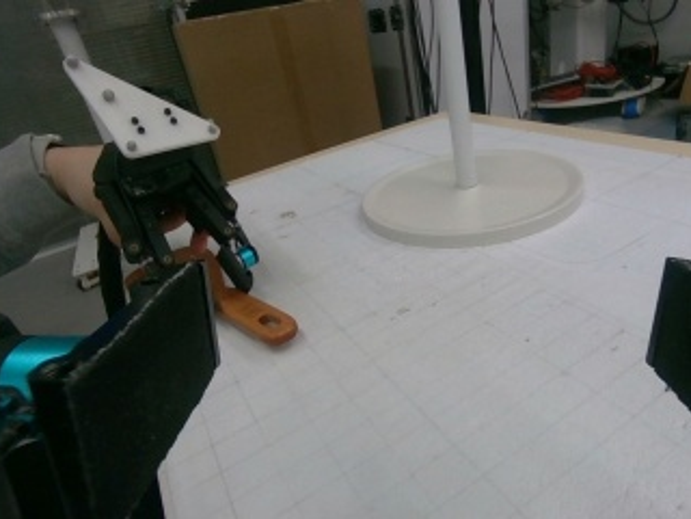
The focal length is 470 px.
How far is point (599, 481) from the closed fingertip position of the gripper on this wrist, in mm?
134

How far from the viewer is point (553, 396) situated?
218mm

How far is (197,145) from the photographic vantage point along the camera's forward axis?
0.36 m

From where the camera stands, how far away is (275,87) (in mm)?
2072

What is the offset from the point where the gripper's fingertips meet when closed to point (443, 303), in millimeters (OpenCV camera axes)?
(47, 23, 194)

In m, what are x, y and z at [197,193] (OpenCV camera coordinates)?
(-0.110, -0.050, 0.362)

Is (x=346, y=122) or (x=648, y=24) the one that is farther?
(x=648, y=24)

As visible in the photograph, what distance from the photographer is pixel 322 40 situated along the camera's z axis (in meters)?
2.07

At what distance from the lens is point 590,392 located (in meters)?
0.22

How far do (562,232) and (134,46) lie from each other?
2832mm

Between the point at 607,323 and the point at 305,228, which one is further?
the point at 305,228

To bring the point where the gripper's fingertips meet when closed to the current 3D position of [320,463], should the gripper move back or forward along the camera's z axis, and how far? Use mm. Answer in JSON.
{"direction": "forward", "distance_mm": 107}

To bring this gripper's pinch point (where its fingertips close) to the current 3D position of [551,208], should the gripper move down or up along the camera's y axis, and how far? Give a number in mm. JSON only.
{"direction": "up", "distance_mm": 47}

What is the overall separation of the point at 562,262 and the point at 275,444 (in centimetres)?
22.1

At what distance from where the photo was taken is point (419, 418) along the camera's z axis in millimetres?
227

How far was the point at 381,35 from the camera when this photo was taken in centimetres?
249.5

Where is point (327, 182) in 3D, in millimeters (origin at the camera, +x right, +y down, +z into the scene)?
(-22, -94, 581)

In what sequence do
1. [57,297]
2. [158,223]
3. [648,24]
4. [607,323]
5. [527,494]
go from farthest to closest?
1. [648,24]
2. [57,297]
3. [158,223]
4. [607,323]
5. [527,494]

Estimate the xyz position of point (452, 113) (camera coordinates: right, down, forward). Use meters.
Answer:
(0.096, -0.130, 0.413)

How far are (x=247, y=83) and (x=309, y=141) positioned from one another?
36.9cm

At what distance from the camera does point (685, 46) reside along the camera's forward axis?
2.89 m

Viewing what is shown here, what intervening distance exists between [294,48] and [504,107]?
97.3 centimetres

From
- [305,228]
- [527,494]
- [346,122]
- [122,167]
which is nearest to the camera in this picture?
[527,494]

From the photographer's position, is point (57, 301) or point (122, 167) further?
point (57, 301)

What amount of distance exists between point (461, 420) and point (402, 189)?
29.6cm

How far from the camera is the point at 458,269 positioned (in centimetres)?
33.9

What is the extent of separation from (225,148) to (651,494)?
2116 millimetres
